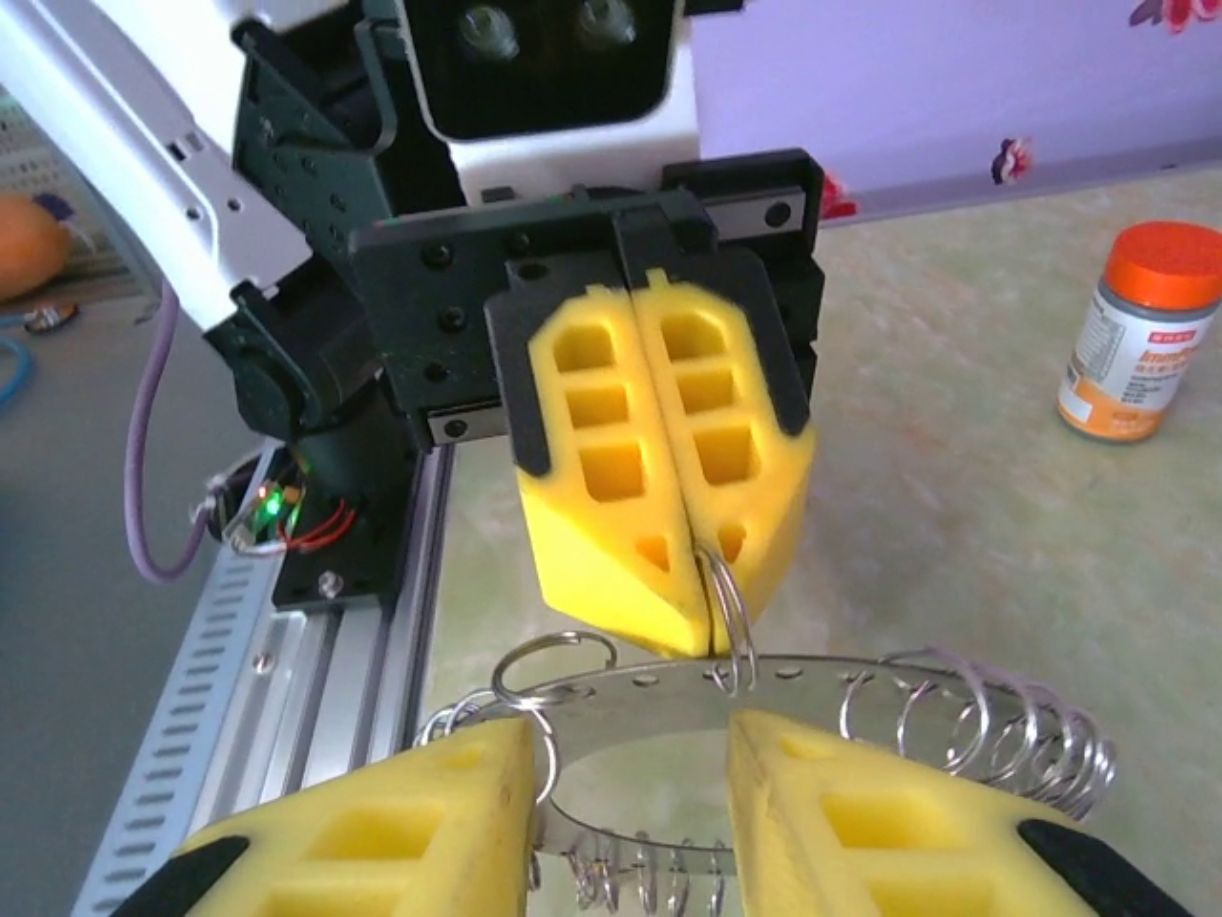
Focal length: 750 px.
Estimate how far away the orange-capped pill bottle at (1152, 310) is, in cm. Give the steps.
Real size: about 11.4 cm
Endpoints: (1103, 439), (1186, 223)
Size in pixels = sqrt((1186 - 1103)^2 + (439 - 223)^2) = 231 px
Distance from the camera = focal length * real size / size in pixels = 750 * 11.4 / 231 = 37.0 cm
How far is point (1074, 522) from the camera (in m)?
0.379
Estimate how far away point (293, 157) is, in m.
0.241
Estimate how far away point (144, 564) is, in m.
0.354
